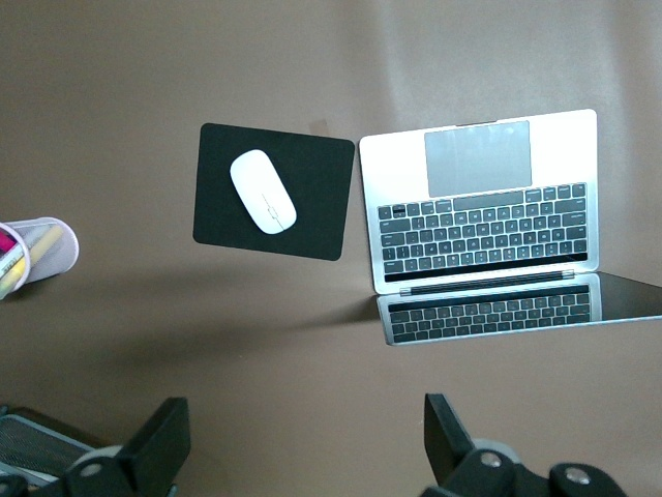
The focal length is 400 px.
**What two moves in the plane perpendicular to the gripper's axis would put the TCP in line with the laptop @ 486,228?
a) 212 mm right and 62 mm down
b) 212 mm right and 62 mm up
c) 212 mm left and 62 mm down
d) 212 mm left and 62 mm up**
b) 212 mm right and 62 mm up

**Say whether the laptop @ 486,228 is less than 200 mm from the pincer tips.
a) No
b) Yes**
a) No

